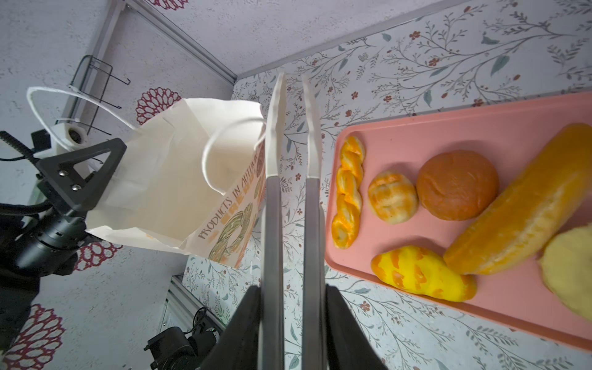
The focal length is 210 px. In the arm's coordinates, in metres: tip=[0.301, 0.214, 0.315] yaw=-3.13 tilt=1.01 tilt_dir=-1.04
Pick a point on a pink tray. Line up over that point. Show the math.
Pink tray: pixel (506, 131)
Going straight down, the gripper lands at: (292, 297)
Error right in the image ≈ 0.151 m
Error up in the image ≈ 0.172 m
Image right, in the arm's axes = (cos(yaw), sin(yaw)) = (cos(-3.13), sin(-3.13)) = (-1.000, -0.012)
Image up, in the arm's axes = (-sin(yaw), cos(yaw)) = (0.012, -1.000)
Move = error right × image right + error up × image up = 0.151 × (-1.000, -0.012) + 0.172 × (0.012, -1.000) = (-0.149, -0.174) m
Goal = tip + move = (0.301, 0.214) + (-0.149, -0.174) = (0.152, 0.040) m
Distance to move = √((-0.149)² + (-0.174)²) = 0.229 m
Lined up before moving (within 0.02 m)? 0.229 ≥ 0.02, so no
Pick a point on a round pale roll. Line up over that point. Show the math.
Round pale roll: pixel (391, 189)
Going straight down, the gripper lands at: (292, 297)
Error right in the image ≈ 0.000 m
Error up in the image ≈ 0.112 m
Image right, in the arm's axes = (cos(yaw), sin(yaw)) = (cos(-3.13), sin(-3.13)) = (-1.000, -0.012)
Image up, in the arm's axes = (-sin(yaw), cos(yaw)) = (0.012, -1.000)
Move = error right × image right + error up × image up = 0.000 × (-1.000, -0.012) + 0.112 × (0.012, -1.000) = (0.001, -0.112) m
Goal = tip + move = (0.301, 0.214) + (0.001, -0.112) = (0.302, 0.102) m
Distance to move = √(0.001² + (-0.112)²) = 0.112 m
Lined up before moving (within 0.02 m)? 0.112 ≥ 0.02, so no
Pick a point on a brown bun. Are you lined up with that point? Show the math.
Brown bun: pixel (457, 179)
Going straight down, the gripper lands at: (292, 297)
Error right in the image ≈ 0.081 m
Error up in the image ≈ 0.108 m
Image right, in the arm's axes = (cos(yaw), sin(yaw)) = (cos(-3.13), sin(-3.13)) = (-1.000, -0.012)
Image up, in the arm's axes = (-sin(yaw), cos(yaw)) = (0.012, -1.000)
Move = error right × image right + error up × image up = 0.081 × (-1.000, -0.012) + 0.108 × (0.012, -1.000) = (-0.080, -0.109) m
Goal = tip + move = (0.301, 0.214) + (-0.080, -0.109) = (0.221, 0.105) m
Distance to move = √((-0.080)² + (-0.109)²) = 0.135 m
Lined up (within 0.02 m)? 0.135 ≥ 0.02, so no
